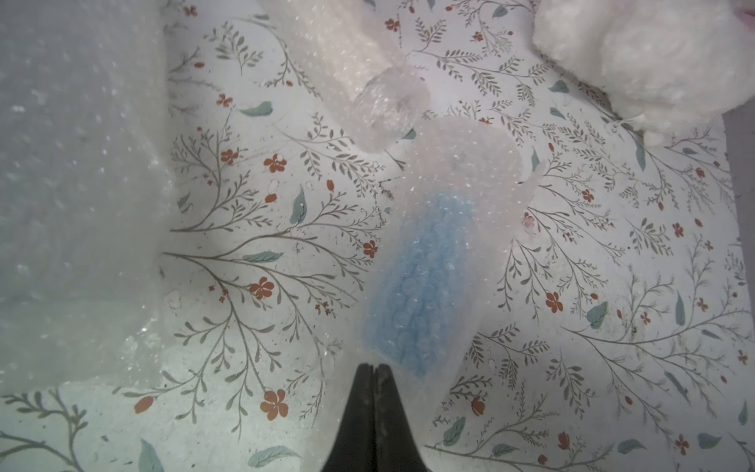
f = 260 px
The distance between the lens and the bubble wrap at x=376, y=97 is 19cm.
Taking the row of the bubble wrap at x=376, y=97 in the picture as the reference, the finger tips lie below it.
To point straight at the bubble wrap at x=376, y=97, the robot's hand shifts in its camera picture up.
